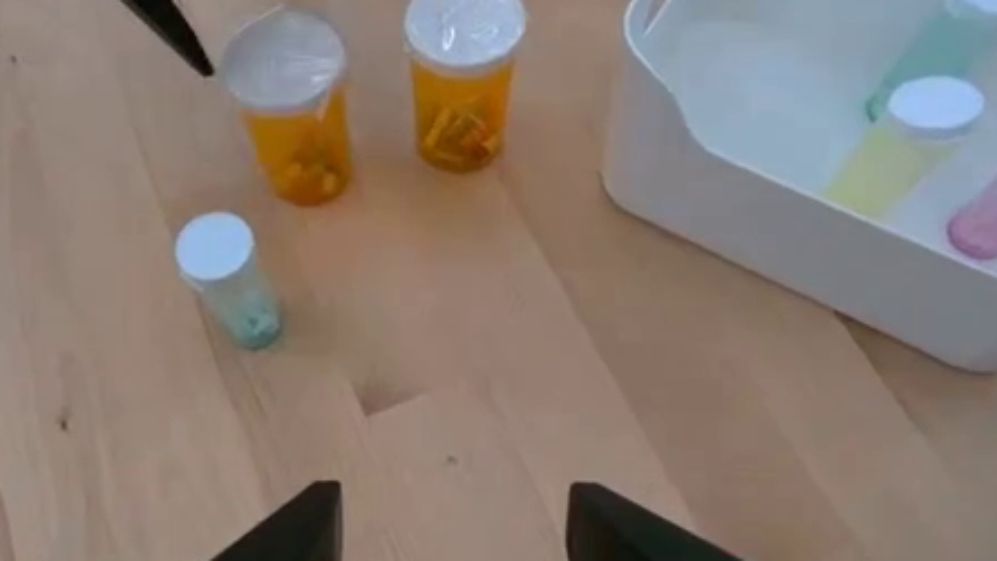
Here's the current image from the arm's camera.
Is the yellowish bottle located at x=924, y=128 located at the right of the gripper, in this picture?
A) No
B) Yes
B
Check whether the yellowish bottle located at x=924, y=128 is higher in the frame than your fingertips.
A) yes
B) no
A
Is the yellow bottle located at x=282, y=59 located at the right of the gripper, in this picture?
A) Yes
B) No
B
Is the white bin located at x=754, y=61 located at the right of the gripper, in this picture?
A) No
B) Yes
B
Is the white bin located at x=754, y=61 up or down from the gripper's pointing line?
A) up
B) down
A
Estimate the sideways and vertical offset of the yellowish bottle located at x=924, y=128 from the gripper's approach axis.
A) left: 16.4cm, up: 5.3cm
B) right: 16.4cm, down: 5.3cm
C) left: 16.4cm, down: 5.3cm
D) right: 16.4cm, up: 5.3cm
D
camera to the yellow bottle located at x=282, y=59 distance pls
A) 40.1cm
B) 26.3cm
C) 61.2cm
B
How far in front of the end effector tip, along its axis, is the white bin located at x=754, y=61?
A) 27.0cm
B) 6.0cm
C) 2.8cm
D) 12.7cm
A
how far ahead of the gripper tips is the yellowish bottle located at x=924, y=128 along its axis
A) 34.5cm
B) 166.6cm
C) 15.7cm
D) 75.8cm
C
